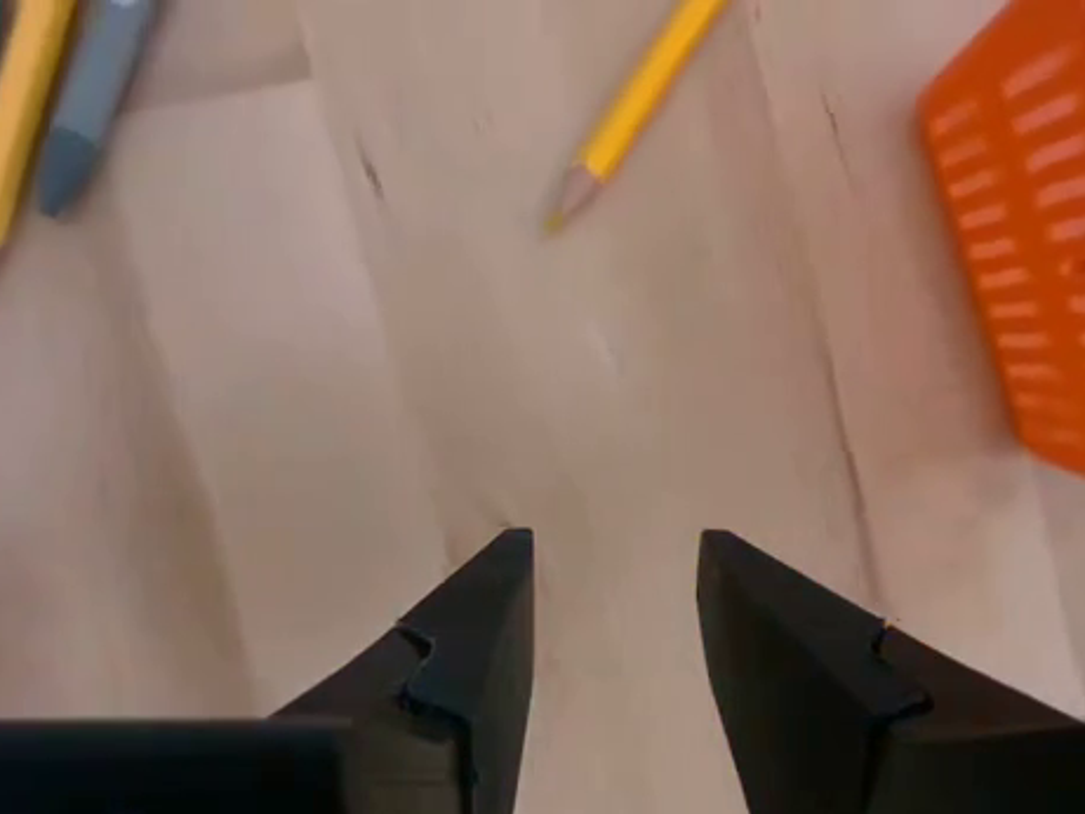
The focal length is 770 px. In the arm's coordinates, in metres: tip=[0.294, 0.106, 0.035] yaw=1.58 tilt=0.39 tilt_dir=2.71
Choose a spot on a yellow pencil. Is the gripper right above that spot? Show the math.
Yellow pencil: at (622, 125)
Spot straight below the gripper: (564, 517)
Offset right in the image ~ 0.011 m
Offset up in the image ~ 0.079 m
Image right, in the arm's axes = (cos(yaw), sin(yaw)) = (cos(1.58), sin(1.58)) = (-0.009, 1.000)
Image up, in the arm's axes = (-sin(yaw), cos(yaw)) = (-1.000, -0.009)
Move = offset right * image right + offset up * image up = 0.011 * (-0.009, 1.000) + 0.079 * (-1.000, -0.009) = (-0.079, 0.010) m
Target = tip + move = (0.294, 0.106) + (-0.079, 0.010) = (0.215, 0.116) m
Distance to move = sqrt((-0.079)**2 + 0.010**2) = 0.080 m
Lined up (within 0.02 m)? 0.080 >= 0.02, so no
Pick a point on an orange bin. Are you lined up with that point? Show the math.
Orange bin: at (1057, 109)
Spot straight below the gripper: (564, 517)
Offset right in the image ~ 0.078 m
Offset up in the image ~ 0.073 m
Image right, in the arm's axes = (cos(yaw), sin(yaw)) = (cos(1.58), sin(1.58)) = (-0.009, 1.000)
Image up, in the arm's axes = (-sin(yaw), cos(yaw)) = (-1.000, -0.009)
Move = offset right * image right + offset up * image up = 0.078 * (-0.009, 1.000) + 0.073 * (-1.000, -0.009) = (-0.074, 0.077) m
Target = tip + move = (0.294, 0.106) + (-0.074, 0.077) = (0.220, 0.183) m
Distance to move = sqrt((-0.074)**2 + 0.077**2) = 0.107 m
Lined up (within 0.02 m)? 0.107 >= 0.02, so no
